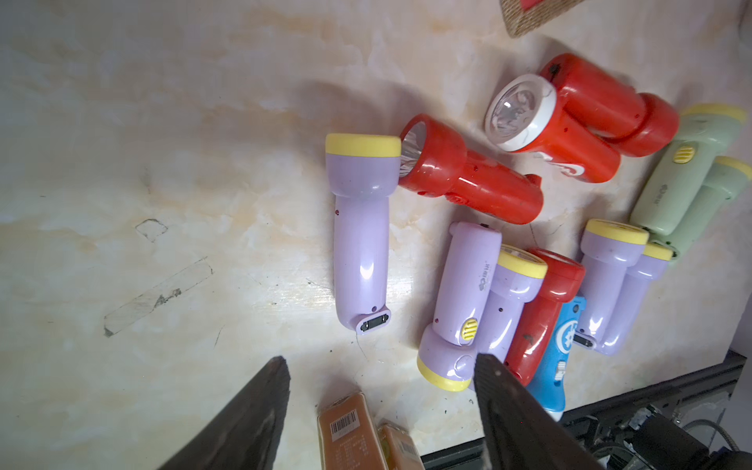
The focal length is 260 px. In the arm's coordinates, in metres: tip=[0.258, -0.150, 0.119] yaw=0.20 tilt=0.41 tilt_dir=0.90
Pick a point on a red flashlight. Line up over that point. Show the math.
Red flashlight: pixel (445, 170)
Where the gripper would land: (340, 282)
Error right in the picture: about 0.063 m
Error up in the picture: about 0.066 m
Picture right, in the arm's axes = (cos(yaw), sin(yaw)) = (cos(0.20), sin(0.20)) = (0.980, 0.199)
Picture up, in the arm's axes = (-sin(yaw), cos(yaw)) = (-0.199, 0.980)
Move = error right * picture right + error up * picture up = 0.063 * (0.980, 0.199) + 0.066 * (-0.199, 0.980) = (0.049, 0.077) m
Goal = tip + move = (0.258, -0.150) + (0.049, 0.077) = (0.307, -0.073) m
Distance to move = sqrt(0.049^2 + 0.077^2) = 0.091 m
Lined up before moving (within 0.02 m)? 0.091 >= 0.02, so no
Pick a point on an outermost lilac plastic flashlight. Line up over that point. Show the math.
Outermost lilac plastic flashlight: pixel (361, 157)
Where the gripper would land: (340, 282)
Error right in the picture: about 0.012 m
Error up in the picture: about 0.073 m
Picture right, in the arm's axes = (cos(yaw), sin(yaw)) = (cos(0.20), sin(0.20)) = (0.980, 0.199)
Picture up, in the arm's axes = (-sin(yaw), cos(yaw)) = (-0.199, 0.980)
Move = error right * picture right + error up * picture up = 0.012 * (0.980, 0.199) + 0.073 * (-0.199, 0.980) = (-0.003, 0.074) m
Goal = tip + move = (0.258, -0.150) + (-0.003, 0.074) = (0.255, -0.076) m
Distance to move = sqrt((-0.003)^2 + 0.074^2) = 0.074 m
Lined up before moving (within 0.02 m)? 0.074 >= 0.02, so no
